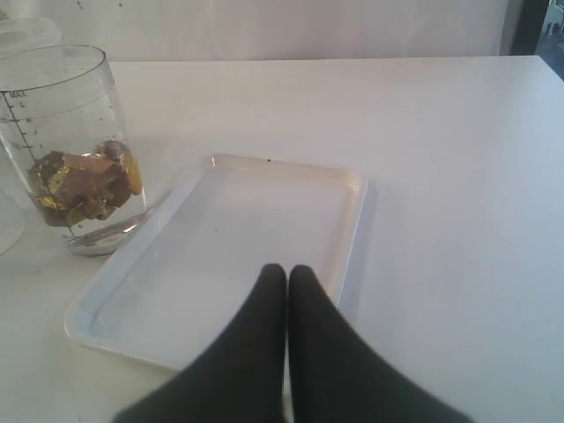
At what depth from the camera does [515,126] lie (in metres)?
0.456

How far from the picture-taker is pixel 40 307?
305mm

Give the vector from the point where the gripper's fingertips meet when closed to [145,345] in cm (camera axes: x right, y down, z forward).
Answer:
(-8.6, 6.1, 15.2)

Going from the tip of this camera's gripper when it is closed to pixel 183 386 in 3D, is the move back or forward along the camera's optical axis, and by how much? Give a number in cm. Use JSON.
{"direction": "back", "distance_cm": 5.4}

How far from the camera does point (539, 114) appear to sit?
475 mm

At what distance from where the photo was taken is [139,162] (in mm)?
449

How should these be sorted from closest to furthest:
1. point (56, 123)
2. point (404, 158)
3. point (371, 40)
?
point (56, 123), point (404, 158), point (371, 40)

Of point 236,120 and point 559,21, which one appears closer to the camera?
point 236,120

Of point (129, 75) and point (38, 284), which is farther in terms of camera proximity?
point (129, 75)

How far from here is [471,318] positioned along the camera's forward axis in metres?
0.273

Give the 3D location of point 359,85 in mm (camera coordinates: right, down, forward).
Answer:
(104, -143, 571)

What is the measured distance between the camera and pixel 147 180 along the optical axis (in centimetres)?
42.0

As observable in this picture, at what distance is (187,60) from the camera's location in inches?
27.17

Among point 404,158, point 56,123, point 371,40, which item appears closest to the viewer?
point 56,123

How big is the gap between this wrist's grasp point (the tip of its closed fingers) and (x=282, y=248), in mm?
214

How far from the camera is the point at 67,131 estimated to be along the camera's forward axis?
0.274 meters

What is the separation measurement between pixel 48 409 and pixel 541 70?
63.2 cm

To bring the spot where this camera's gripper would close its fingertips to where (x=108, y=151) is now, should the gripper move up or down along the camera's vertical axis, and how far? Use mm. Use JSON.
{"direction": "up", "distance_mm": 63}

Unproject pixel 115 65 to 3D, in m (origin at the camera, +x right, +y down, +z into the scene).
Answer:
(-0.264, -0.204, 0.696)

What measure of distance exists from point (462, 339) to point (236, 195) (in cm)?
21.7

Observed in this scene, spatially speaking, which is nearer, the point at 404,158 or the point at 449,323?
the point at 449,323

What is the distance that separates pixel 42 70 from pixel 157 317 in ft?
0.610

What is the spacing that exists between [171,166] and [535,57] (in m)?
0.516

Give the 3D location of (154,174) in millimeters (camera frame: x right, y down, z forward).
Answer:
(-124, -20, 428)

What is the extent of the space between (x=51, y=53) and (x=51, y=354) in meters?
0.202

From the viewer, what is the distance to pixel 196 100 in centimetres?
56.7

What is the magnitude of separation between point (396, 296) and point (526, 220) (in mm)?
134
